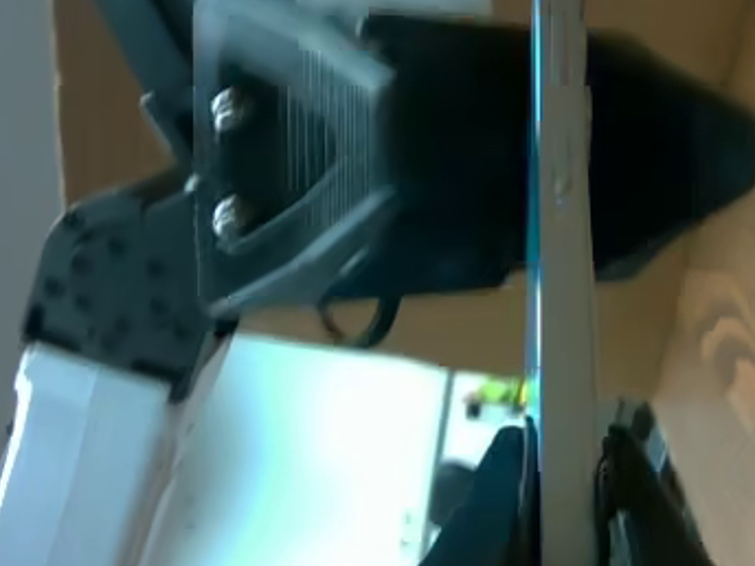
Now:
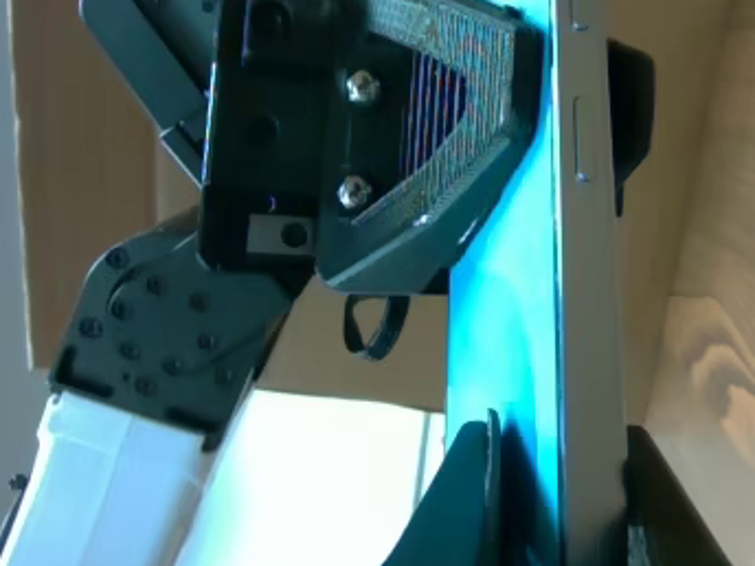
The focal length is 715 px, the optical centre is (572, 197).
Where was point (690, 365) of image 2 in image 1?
[700, 337]
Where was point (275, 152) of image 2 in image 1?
moved
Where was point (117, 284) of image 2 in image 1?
moved
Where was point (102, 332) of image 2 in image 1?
moved
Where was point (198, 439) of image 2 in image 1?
moved
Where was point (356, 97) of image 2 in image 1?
moved
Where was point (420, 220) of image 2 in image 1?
moved
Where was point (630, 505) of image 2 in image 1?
on the gripper
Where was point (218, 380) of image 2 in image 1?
moved
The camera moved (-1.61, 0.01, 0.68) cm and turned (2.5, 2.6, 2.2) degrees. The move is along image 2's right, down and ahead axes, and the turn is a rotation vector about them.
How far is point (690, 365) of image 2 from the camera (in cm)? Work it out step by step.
Same point in image 1: (700, 337)
Lens distortion: small
With the camera's turn undone = (700, 337) rotated by (-2.5, -2.6, -2.2) degrees = (674, 364)
Shift in x = 674 - 690 = -16 px
Pixels from centre = 674 - 572 = 102 px
Depth = (focal length × move right - pixels from centre × move ahead) / shift = (715 × (-1.61) - 102 × 0.68) / (-16) = (-1151.15 - 69.36) / (-16) = -1220.51 / (-16) = 76.3 cm
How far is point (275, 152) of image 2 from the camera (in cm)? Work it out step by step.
Same point in image 1: it moved, so can't triangulate
Depth by eye ≈ 15.7 cm
